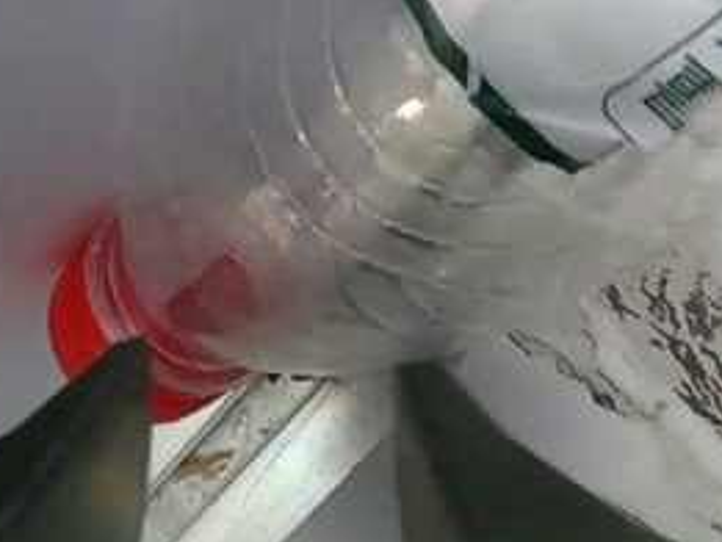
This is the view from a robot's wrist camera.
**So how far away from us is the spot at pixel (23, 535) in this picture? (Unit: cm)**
The spot at pixel (23, 535) sits about 8.3 cm away.

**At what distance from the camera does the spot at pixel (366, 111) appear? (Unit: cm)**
Looks like 10.2 cm.

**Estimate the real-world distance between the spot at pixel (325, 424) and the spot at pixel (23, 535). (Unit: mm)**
Looks like 80 mm.

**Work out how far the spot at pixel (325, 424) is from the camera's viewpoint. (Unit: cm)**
Its depth is about 16.0 cm.

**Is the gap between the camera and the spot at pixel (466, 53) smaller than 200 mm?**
Yep.

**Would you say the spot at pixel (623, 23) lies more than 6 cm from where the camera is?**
Yep.

